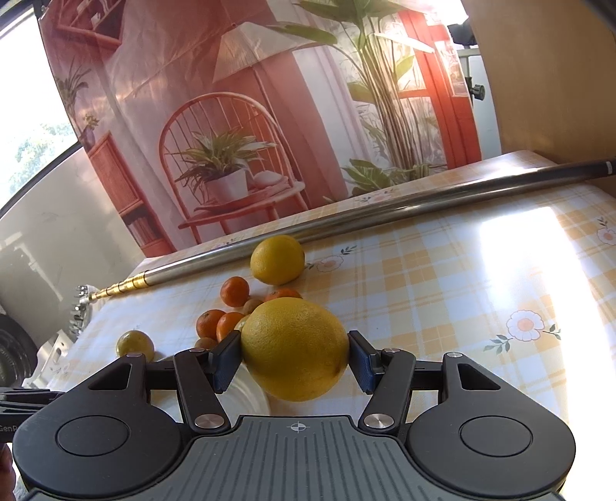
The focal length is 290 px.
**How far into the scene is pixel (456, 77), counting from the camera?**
48.5 centimeters

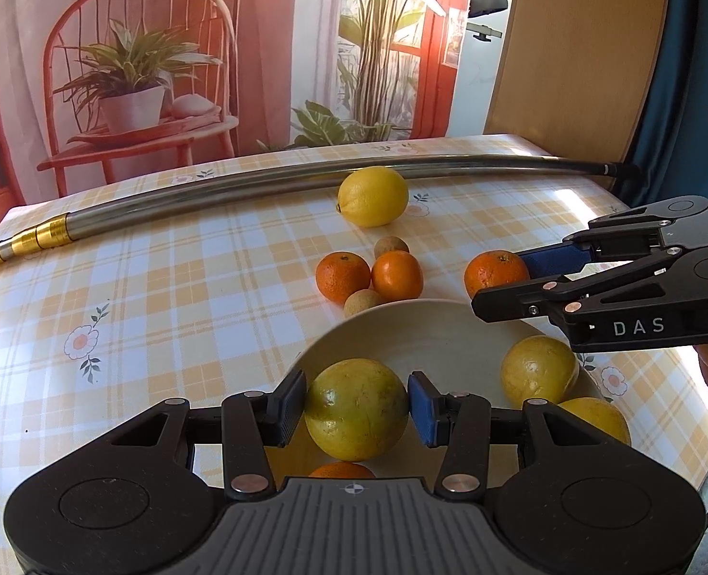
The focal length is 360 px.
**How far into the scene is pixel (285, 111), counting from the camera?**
67.8 centimeters

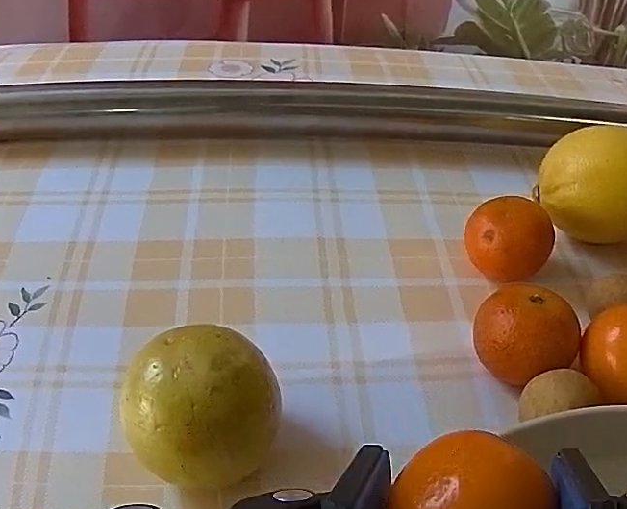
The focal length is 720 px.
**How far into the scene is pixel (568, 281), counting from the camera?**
28.7 centimeters

